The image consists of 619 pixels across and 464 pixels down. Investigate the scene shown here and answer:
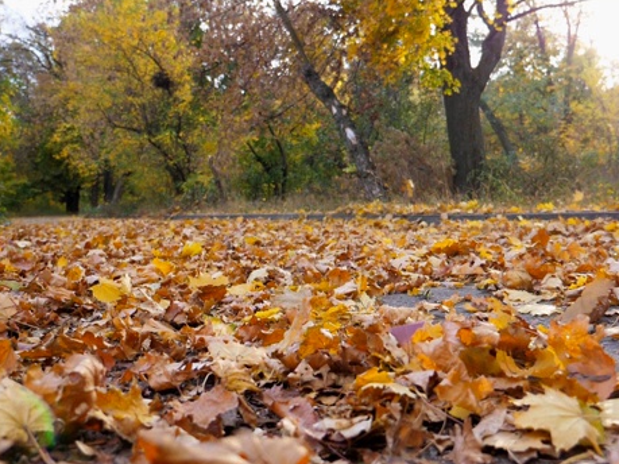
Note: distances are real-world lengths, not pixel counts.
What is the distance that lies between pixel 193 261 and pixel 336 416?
2784mm

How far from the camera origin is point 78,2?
23439mm

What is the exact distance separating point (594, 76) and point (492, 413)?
102ft

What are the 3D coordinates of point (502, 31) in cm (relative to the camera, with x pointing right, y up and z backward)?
(403, 418, -1152)

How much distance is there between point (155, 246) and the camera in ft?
16.5

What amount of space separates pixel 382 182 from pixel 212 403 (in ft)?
35.8

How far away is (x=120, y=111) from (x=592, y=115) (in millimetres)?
20583

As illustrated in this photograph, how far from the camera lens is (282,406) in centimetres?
115

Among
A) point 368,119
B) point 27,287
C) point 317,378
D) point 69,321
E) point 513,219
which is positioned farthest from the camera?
point 368,119

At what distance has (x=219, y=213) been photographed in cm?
1340

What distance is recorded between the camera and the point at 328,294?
2.36 m

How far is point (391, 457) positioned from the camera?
966 millimetres

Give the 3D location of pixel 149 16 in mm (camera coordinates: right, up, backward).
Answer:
(-5519, 7403, -19169)

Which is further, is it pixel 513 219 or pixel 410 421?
pixel 513 219

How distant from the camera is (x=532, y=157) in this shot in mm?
11660

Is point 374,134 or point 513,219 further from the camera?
point 374,134

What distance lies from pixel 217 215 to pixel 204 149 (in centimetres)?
648

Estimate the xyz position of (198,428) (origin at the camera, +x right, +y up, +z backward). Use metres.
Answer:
(-0.21, -0.37, -1.06)

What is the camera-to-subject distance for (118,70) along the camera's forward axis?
65.1ft

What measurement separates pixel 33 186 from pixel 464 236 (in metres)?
33.4

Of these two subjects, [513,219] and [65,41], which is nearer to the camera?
[513,219]

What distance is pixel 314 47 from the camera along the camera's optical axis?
1235 cm

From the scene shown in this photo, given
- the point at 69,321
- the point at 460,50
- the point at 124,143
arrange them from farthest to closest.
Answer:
the point at 124,143
the point at 460,50
the point at 69,321
